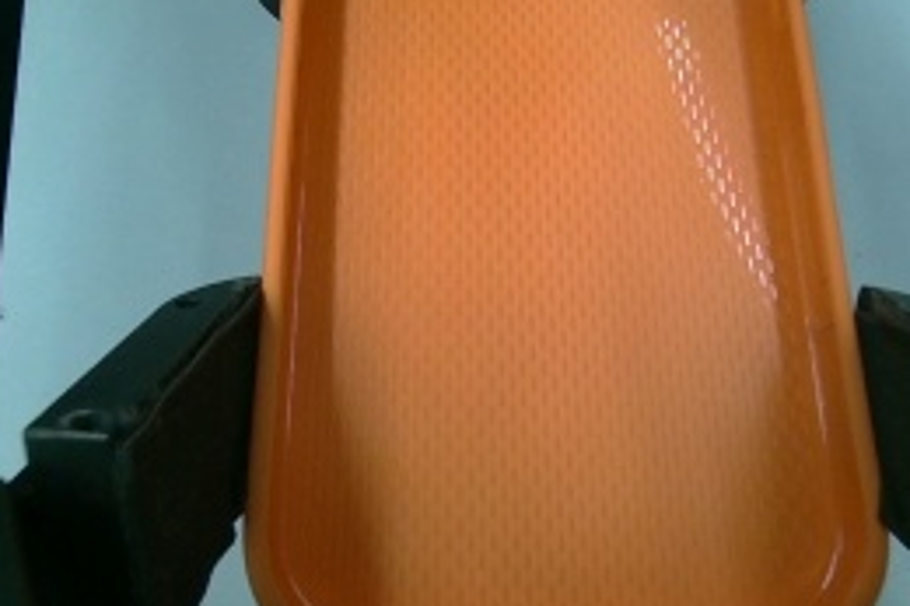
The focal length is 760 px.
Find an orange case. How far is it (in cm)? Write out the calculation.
Pixel: (565, 464)
Endpoints: (267, 255), (838, 255)
Apparent size = 838 - 267 = 571 px
True size: about 6.6 cm
Depth = focal length * true size / apparent size = 760 * 6.6 / 571 = 8.8 cm
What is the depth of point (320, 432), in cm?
8.7
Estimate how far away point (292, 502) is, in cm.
8.4
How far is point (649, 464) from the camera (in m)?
0.088
